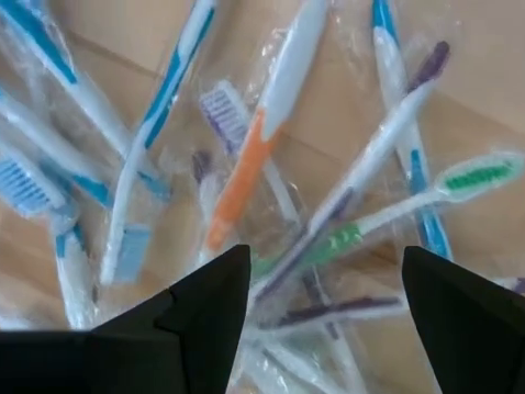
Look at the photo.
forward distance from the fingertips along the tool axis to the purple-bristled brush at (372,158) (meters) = 0.048
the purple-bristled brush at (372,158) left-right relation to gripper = right
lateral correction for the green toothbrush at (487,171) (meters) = right by 0.066
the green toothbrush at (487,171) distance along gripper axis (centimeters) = 4.1
